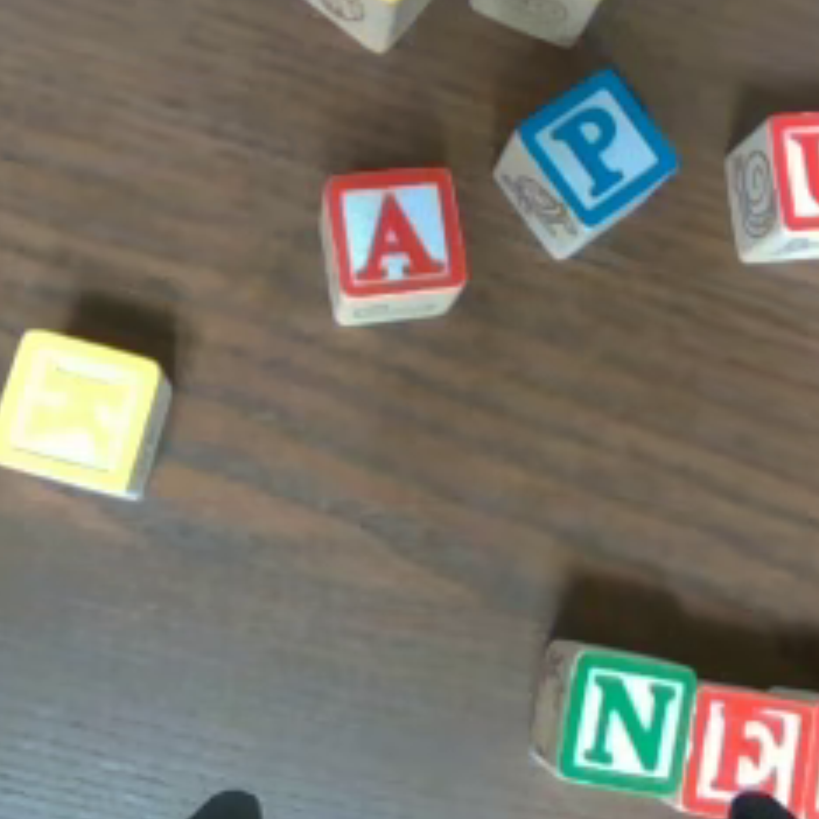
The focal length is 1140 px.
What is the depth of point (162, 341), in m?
0.280
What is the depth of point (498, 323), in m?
0.295
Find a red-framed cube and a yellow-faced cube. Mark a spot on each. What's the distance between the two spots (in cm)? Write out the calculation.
Red-framed cube: at (390, 208), depth ≈ 26.2 cm
Yellow-faced cube: at (89, 390), depth ≈ 24.6 cm
Difference in the image plane ≈ 7.7 cm
Depth difference = 26.2 − 24.6 = 1.6 cm
Total distance = √(difference in the image plane² + depth difference²) = √(7.7² + 1.6²) = 7.9 cm
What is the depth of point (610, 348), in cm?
29.9
